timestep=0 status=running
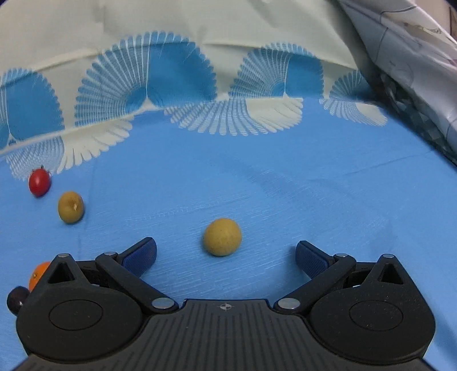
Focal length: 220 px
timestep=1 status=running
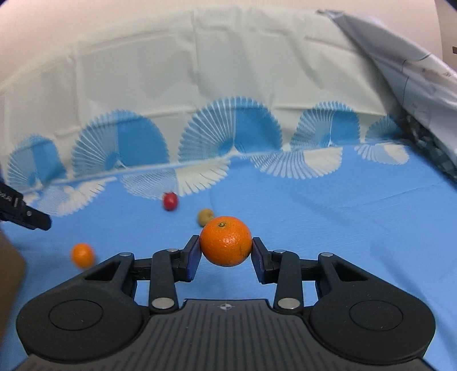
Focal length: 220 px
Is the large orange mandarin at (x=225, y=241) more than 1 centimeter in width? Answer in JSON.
{"estimate": true}
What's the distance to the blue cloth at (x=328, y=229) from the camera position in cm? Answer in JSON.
{"estimate_cm": 30}
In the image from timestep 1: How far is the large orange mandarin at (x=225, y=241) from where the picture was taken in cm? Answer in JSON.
{"estimate_cm": 12}
